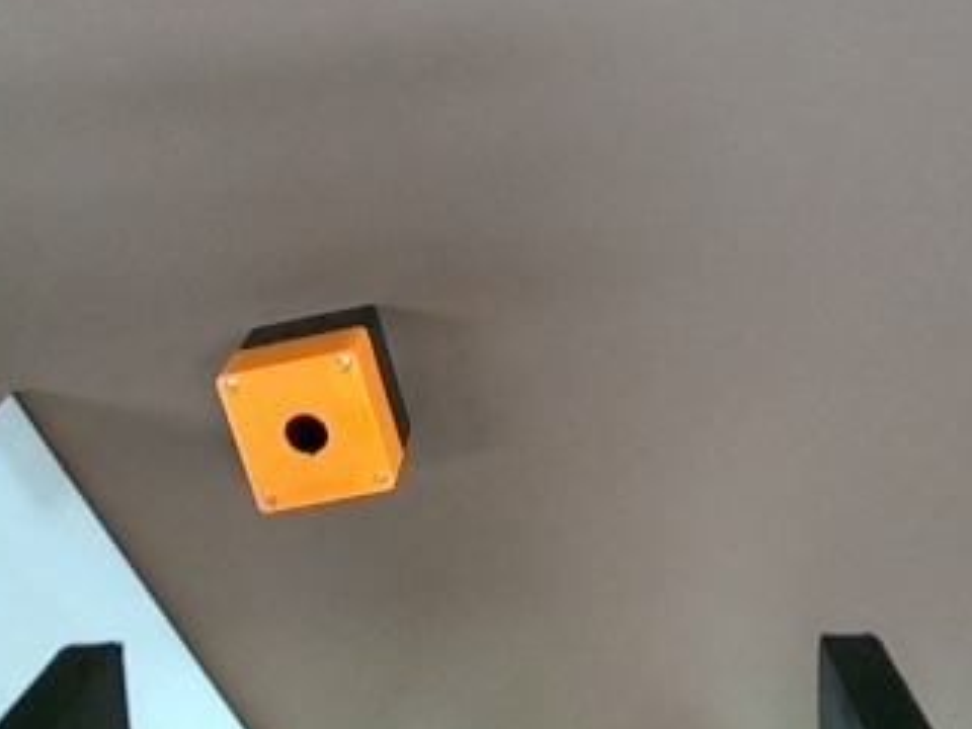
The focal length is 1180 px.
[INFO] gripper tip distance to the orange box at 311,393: 42.3cm
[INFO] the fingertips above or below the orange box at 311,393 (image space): below
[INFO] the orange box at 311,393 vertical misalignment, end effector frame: down by 6.6cm
